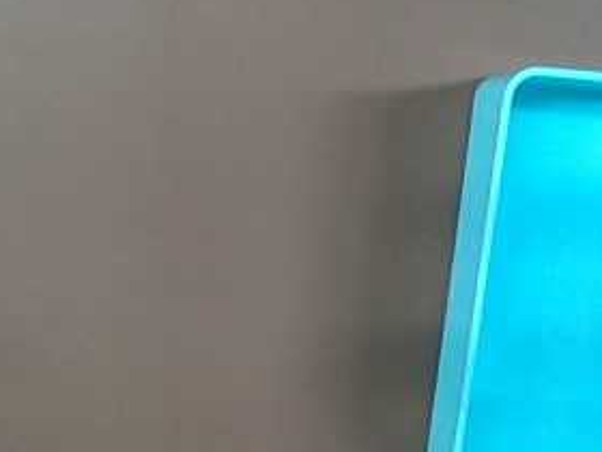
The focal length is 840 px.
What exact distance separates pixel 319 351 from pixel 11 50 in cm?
25.4

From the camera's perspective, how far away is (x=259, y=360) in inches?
20.54

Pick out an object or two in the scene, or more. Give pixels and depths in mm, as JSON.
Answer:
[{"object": "bin", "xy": [461, 306], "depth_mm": 464}]

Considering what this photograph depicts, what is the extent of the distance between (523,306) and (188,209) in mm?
216

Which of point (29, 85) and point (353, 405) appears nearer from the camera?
point (29, 85)

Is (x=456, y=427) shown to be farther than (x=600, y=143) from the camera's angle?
No

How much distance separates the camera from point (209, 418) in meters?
0.53

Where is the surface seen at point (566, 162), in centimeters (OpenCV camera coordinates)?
(15.9, -3.8, 49.8)

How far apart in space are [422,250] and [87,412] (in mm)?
236

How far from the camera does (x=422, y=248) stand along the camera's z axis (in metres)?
0.51

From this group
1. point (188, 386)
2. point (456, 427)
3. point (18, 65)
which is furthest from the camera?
point (188, 386)

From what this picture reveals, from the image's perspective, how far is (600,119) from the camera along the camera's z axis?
0.49 m

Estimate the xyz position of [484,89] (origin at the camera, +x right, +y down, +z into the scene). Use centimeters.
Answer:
(10.1, -7.5, 46.1)

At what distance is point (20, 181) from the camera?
0.49 metres

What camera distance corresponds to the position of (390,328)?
0.52 m

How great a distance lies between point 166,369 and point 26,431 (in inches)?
3.97

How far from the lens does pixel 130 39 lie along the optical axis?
477 millimetres

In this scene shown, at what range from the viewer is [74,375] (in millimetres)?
521
